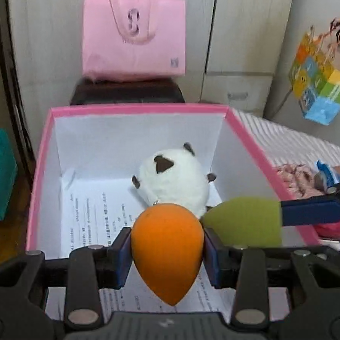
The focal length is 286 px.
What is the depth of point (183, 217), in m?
0.133
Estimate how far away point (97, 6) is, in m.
0.741
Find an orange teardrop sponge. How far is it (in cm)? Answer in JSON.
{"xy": [168, 246], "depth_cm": 12.4}
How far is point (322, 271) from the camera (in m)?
0.083
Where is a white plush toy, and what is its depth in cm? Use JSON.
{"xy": [171, 183], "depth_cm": 29.0}
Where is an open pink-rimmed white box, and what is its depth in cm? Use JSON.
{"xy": [124, 110], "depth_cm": 30.2}
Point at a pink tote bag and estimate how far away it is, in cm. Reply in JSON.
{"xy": [133, 40], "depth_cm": 79.0}
